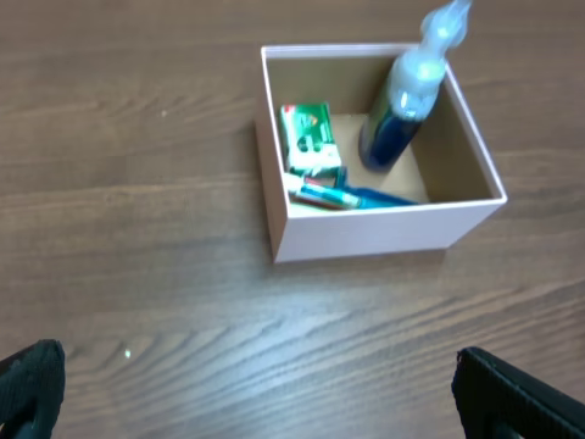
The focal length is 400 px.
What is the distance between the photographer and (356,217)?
31.8 centimetres

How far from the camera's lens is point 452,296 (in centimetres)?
40.2

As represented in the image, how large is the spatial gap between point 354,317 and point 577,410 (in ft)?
1.039

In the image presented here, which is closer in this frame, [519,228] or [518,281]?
[518,281]

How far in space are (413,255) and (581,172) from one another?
258mm

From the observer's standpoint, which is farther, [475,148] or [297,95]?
[297,95]

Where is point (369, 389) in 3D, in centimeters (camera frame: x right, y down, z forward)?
(6.7, 14.9, 35.1)

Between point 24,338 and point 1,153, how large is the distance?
8.21 inches

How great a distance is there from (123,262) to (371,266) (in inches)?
9.57

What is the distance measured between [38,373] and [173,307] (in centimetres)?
28.7

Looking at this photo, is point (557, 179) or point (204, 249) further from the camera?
point (557, 179)

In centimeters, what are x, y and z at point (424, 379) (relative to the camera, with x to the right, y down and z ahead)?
(11.8, 14.4, 36.1)

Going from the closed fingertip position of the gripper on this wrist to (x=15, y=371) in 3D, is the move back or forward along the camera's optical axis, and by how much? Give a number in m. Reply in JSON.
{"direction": "back", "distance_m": 0.023}

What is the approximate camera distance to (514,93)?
1.810 feet

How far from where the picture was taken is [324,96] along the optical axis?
455 millimetres

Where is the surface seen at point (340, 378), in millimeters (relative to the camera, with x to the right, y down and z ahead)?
(42, 140, 351)

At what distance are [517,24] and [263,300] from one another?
58.1 centimetres

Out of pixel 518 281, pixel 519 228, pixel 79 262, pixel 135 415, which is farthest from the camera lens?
pixel 519 228

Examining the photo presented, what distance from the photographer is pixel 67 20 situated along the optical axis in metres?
0.507

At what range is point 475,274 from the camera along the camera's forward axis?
1.368ft

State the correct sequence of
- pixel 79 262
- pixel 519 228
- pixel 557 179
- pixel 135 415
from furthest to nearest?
1. pixel 557 179
2. pixel 519 228
3. pixel 79 262
4. pixel 135 415

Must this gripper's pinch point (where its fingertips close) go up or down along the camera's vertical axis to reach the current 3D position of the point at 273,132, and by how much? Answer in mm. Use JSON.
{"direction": "up", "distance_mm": 110}

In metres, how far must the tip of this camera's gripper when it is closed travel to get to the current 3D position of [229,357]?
0.270

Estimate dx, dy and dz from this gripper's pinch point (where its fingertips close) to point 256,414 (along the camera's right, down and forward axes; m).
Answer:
(-0.023, 0.129, 0.233)

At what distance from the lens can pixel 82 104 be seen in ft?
1.465

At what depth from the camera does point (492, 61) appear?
0.576 metres

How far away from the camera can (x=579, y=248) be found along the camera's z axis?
45.0 centimetres
